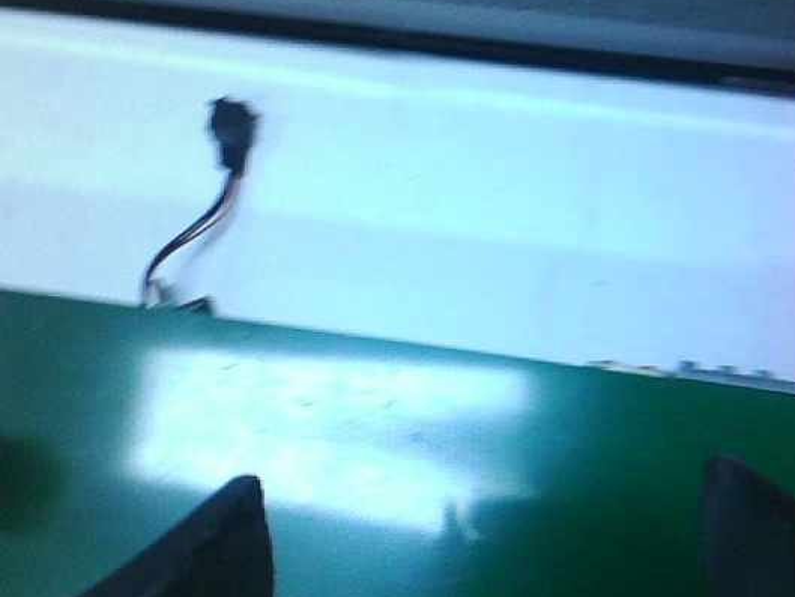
How much left-right adjustment before the fingers are lined up with the small black connector @ (x=232, y=121)?
A. 13.1 centimeters to the left
B. 13.1 centimeters to the right
A.

Along the approach axis only, how far from the fingertips to the small black connector @ (x=232, y=121)?
A. 16.3 centimeters
B. 29.6 centimeters
C. 4.9 centimeters
D. 9.0 centimeters
B.

If I want the jaws centered on the small black connector @ (x=232, y=121) vertically in the wrist view, how far up or down do I go?
A. 3.4 centimeters up
B. 3.4 centimeters down
A.

